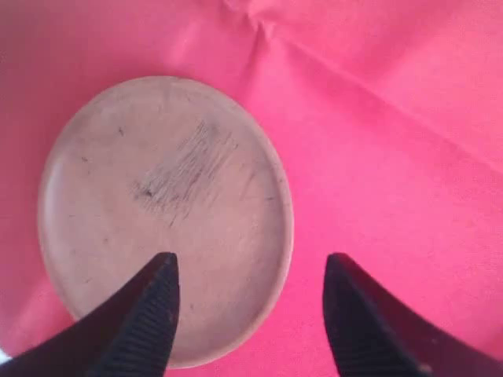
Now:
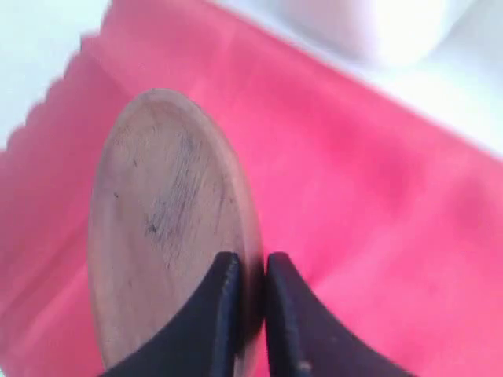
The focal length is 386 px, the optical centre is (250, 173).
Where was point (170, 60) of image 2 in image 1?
out of view
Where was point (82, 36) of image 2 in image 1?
out of view
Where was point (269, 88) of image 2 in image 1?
out of view
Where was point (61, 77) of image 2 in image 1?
out of view
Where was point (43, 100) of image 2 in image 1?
out of view
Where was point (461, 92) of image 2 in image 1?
out of view
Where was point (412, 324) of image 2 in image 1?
[360, 13]
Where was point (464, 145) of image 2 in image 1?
out of view
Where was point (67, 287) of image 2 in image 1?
out of view
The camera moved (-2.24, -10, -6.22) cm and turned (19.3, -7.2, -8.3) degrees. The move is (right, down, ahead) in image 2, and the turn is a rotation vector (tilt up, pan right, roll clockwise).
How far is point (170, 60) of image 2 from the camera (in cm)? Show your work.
Match in image 1: out of view, so can't triangulate
Depth ≈ 40.7 cm
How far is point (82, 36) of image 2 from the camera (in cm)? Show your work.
Match in image 1: out of view, so can't triangulate
Depth ≈ 48.4 cm
